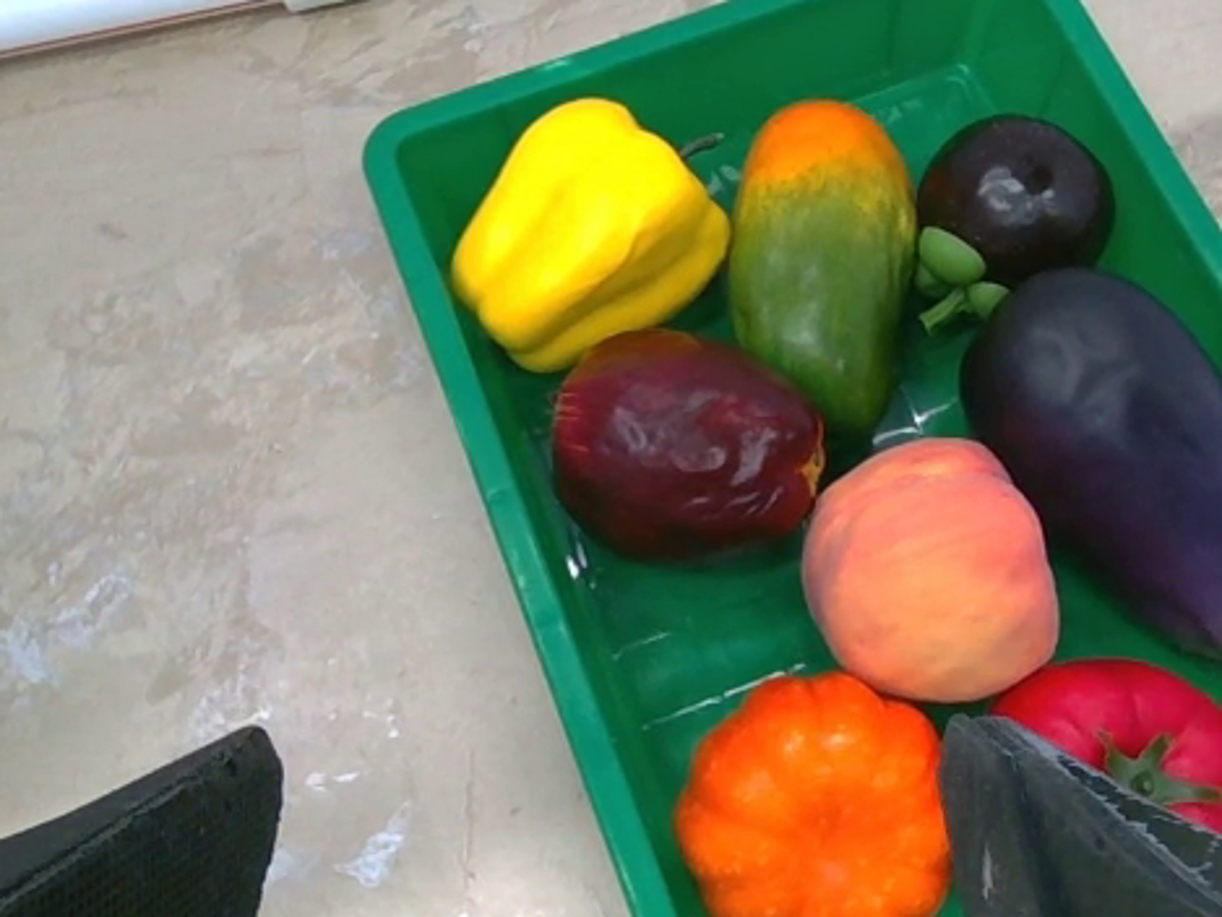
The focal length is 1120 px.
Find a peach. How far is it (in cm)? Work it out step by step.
Pixel: (926, 574)
Edge pixels: (867, 459), (994, 695)
Span in the image = √((994 - 867)² + (695 - 459)²) = 268 px
Physical span ≈ 7.8 cm
Distance = focal length · physical span / span in the image = 1120 · 7.8 / 268 = 32.6 cm
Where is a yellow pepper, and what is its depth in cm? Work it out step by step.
Pixel: (597, 235)
Edge pixels: (480, 319), (682, 155)
Span in the image = √((682 - 480)² + (319 - 155)²) = 260 px
Physical span ≈ 8.4 cm
Distance = focal length · physical span / span in the image = 1120 · 8.4 / 260 = 36.2 cm
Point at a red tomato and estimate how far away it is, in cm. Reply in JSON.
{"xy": [1111, 709], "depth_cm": 30.5}
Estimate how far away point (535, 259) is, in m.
0.361
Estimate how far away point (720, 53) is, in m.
0.393
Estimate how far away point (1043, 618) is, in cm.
31.3
